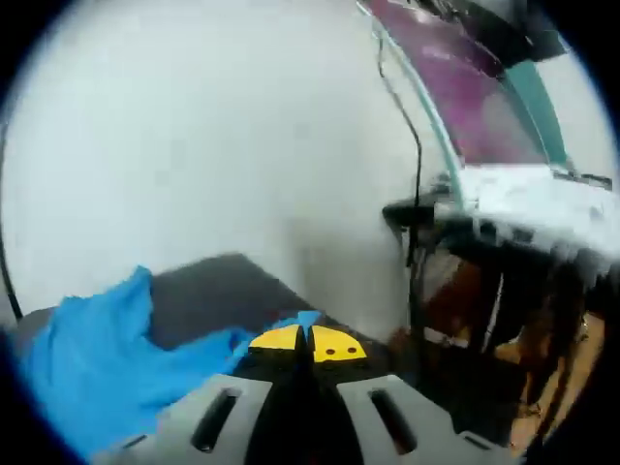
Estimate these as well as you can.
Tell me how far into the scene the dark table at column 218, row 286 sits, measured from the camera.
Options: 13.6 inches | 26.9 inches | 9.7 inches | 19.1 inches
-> 13.6 inches
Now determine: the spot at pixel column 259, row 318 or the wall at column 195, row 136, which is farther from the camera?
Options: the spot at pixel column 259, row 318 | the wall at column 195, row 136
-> the wall at column 195, row 136
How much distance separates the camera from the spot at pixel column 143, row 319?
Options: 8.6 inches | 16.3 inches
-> 8.6 inches
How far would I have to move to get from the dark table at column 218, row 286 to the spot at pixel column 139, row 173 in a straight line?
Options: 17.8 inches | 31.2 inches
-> 17.8 inches
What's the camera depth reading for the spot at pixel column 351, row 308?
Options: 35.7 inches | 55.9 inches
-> 35.7 inches
